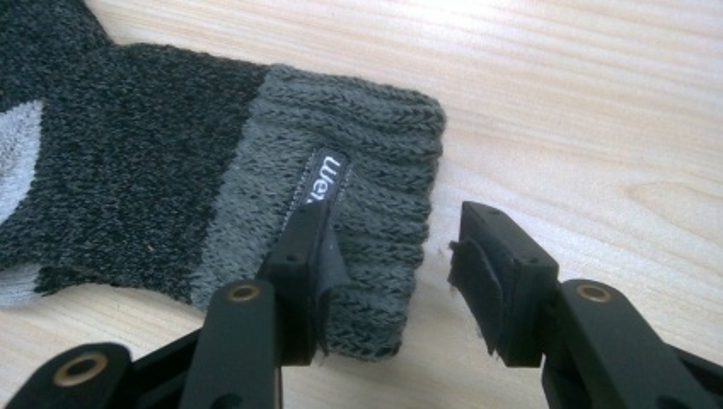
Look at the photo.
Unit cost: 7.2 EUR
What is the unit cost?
7.2 EUR
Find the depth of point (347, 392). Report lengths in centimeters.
13.4
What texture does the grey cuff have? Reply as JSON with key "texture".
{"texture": "ribbed"}
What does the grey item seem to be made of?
Knitted yarn
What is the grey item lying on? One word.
Table
